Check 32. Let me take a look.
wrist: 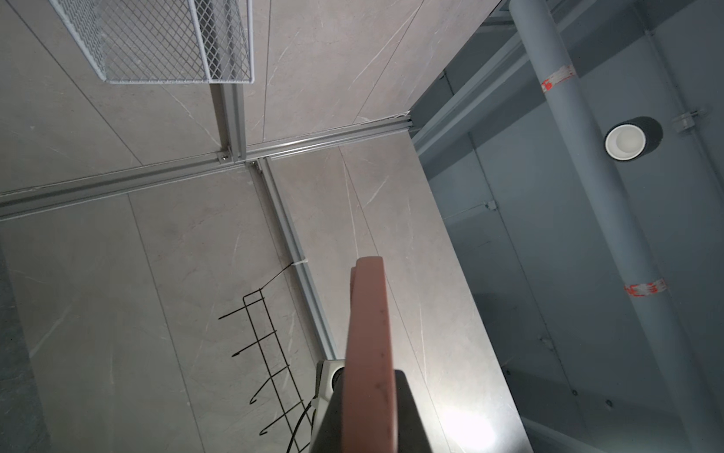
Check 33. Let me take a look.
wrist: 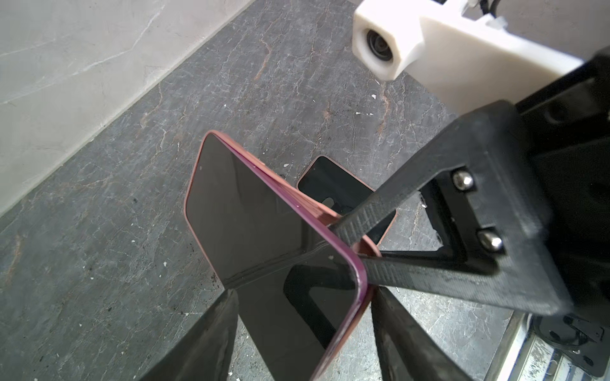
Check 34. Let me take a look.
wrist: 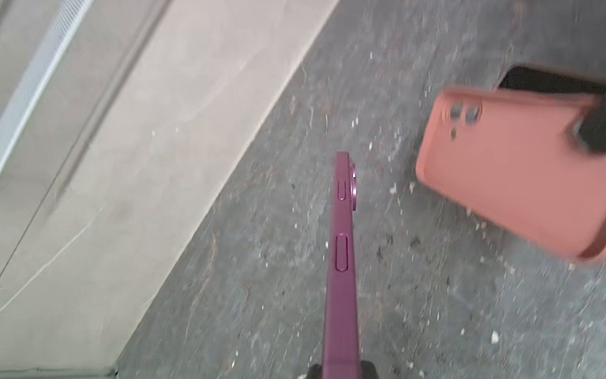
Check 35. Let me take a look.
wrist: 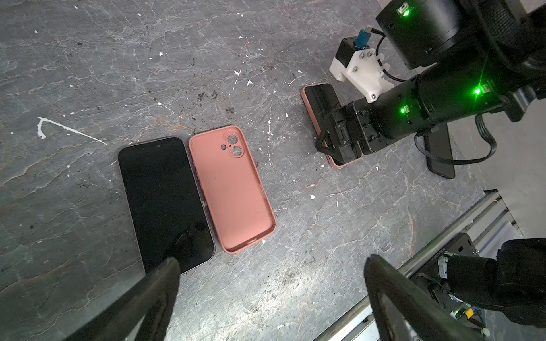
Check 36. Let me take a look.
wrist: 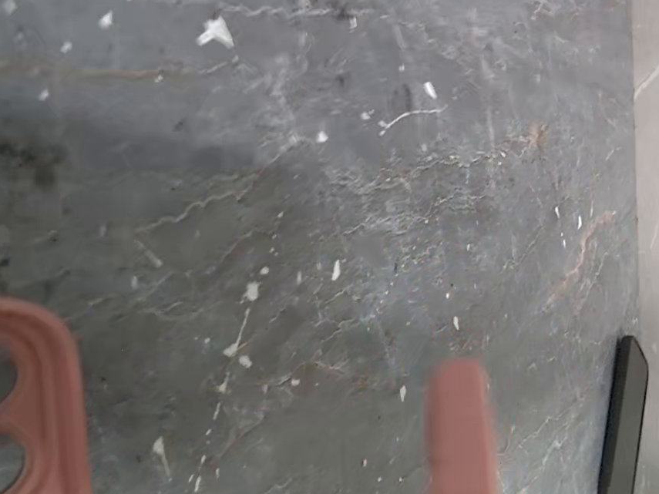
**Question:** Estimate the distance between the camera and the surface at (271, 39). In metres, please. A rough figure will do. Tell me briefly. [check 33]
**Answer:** Looks like 0.48 m.

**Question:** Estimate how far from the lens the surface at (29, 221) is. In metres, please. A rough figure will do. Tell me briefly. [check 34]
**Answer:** It's about 0.55 m away.

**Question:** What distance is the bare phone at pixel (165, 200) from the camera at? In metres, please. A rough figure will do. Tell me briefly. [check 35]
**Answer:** That's 0.22 m.

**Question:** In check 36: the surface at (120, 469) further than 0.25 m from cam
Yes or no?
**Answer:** No.

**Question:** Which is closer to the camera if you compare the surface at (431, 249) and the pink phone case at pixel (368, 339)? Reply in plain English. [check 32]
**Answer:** The pink phone case at pixel (368, 339), by the look of it.

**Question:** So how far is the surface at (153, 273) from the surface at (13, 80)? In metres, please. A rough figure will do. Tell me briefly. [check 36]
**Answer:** Best guess: 0.05 m.

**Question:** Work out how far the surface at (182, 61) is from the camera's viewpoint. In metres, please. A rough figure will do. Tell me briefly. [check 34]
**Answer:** That's 0.55 m.

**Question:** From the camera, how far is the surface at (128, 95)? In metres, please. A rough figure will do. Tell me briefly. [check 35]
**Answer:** Close to 0.25 m.

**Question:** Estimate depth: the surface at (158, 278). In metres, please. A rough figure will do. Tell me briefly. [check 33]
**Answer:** About 0.32 m from the camera.

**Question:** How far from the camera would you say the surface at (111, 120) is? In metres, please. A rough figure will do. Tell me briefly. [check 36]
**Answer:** The depth is 0.14 m.

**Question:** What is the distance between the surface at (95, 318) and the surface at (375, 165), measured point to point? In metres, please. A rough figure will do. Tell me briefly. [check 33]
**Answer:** I get 0.47 m.

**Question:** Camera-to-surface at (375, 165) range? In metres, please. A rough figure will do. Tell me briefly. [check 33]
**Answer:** Looks like 0.36 m.

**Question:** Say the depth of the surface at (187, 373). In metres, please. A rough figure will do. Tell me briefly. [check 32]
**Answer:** Estimated at 0.62 m.

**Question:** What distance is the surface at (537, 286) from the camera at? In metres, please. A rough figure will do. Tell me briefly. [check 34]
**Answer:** 0.24 m from the camera.

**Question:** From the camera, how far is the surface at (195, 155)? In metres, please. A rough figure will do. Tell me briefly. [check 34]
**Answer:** Roughly 0.62 m from the viewpoint.

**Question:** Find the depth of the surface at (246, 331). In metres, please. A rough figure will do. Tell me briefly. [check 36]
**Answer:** Roughly 0.17 m.

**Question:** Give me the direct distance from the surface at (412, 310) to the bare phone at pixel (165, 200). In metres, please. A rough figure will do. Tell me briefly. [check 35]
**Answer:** Estimated: 0.23 m.

